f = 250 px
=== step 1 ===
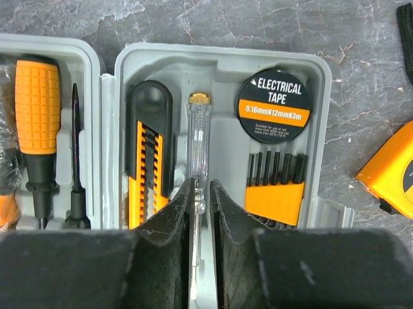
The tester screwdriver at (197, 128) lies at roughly 15.0 centimeters from the camera.
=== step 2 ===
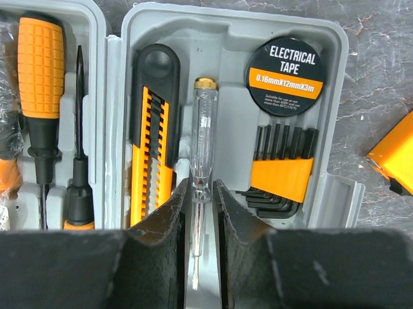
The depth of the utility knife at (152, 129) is 14.6 centimeters.
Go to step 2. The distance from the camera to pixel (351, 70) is 15.8 centimeters.
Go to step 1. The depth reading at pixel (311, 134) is 15.0 centimeters.
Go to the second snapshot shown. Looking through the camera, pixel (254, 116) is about 14.7 centimeters away.
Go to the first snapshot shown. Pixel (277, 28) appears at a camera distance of 15.8 centimeters.
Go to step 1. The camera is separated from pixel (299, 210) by 15.8 centimeters.
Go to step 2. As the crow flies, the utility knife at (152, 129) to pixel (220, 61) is 5.7 centimeters.
